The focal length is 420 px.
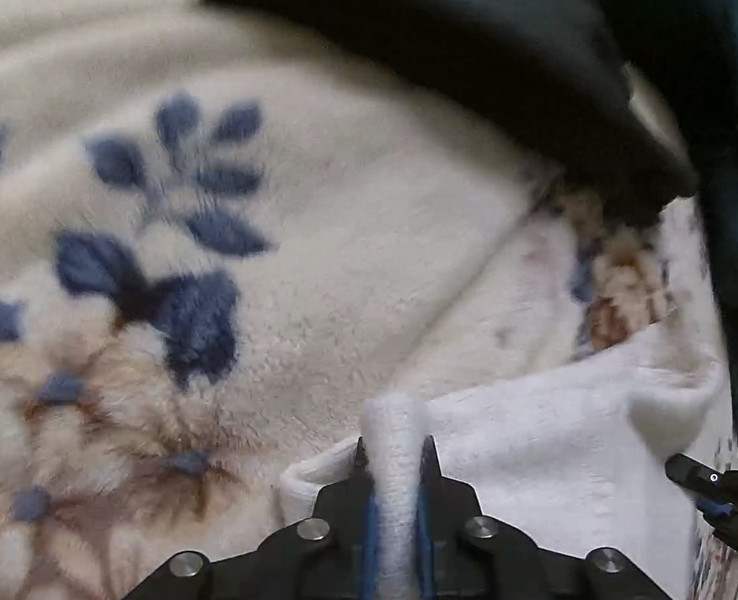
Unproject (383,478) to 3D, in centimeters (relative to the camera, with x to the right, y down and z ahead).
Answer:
(0.3, 4.2, 9.1)

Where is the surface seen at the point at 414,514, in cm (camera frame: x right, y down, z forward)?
(1.0, 4.9, 8.5)

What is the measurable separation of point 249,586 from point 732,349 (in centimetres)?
55.9

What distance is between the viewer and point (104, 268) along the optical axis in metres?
0.102

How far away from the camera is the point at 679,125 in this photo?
0.397 m

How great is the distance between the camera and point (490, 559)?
2.42 inches

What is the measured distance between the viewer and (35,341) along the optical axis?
8.8 cm

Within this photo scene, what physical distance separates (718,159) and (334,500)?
54.9 cm

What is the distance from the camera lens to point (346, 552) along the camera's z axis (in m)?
0.068

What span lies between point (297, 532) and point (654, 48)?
1.854 ft

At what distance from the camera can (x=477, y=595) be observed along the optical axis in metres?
0.056

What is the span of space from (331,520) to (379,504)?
0.014 metres

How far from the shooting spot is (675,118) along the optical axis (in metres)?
0.396

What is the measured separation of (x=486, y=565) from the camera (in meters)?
0.062
